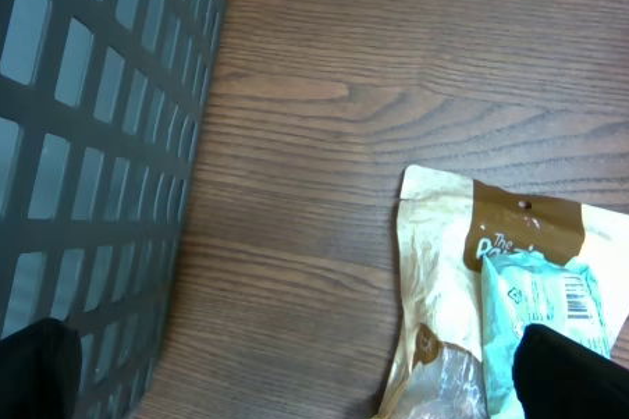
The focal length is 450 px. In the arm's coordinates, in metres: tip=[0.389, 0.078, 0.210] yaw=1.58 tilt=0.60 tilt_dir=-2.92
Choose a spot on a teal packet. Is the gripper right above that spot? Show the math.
Teal packet: at (539, 291)
Where the gripper would land: (331, 276)
Error right in the picture ≈ 0.116 m
Error up in the picture ≈ -0.004 m
Picture right, in the arm's axes = (cos(yaw), sin(yaw)) = (cos(1.58), sin(1.58)) = (-0.009, 1.000)
Picture up, in the arm's axes = (-sin(yaw), cos(yaw)) = (-1.000, -0.009)
Move = error right × picture right + error up × picture up = 0.116 × (-0.009, 1.000) + (-0.004) × (-1.000, -0.009) = (0.003, 0.116) m
New position = tip + move = (0.389, 0.078) + (0.003, 0.116) = (0.392, 0.194) m
Distance to move = √(0.003² + 0.116²) = 0.116 m
Lined up (within 0.02 m)? 0.116 ≥ 0.02, so no
